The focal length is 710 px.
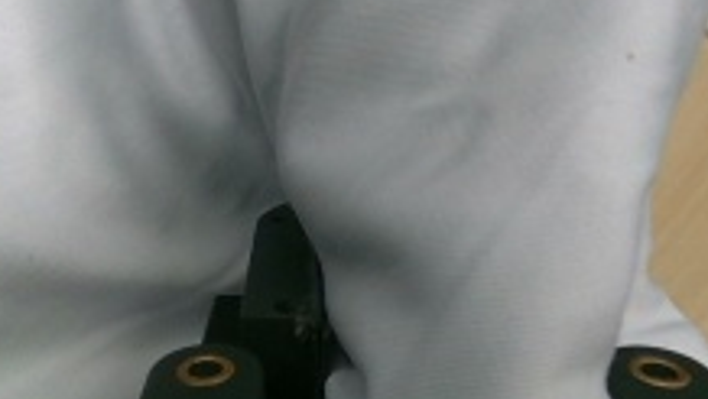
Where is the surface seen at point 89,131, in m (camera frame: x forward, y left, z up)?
(0.115, 0.044, 0.011)

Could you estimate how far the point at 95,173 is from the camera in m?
0.112

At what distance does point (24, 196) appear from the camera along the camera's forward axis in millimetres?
103

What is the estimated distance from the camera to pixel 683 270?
0.340 m

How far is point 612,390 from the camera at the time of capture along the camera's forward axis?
0.072 m

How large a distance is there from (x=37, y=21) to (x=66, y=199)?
3.7 cm

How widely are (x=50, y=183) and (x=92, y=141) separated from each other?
1.1 centimetres

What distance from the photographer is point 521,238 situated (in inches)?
2.71

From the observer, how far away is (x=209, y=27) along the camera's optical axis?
116 millimetres

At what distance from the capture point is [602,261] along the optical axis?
0.067 meters

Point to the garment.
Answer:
[420, 150]

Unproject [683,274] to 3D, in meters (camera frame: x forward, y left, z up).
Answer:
(0.339, -0.156, -0.036)

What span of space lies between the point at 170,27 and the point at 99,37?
0.015m

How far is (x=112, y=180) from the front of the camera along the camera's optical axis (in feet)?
0.369
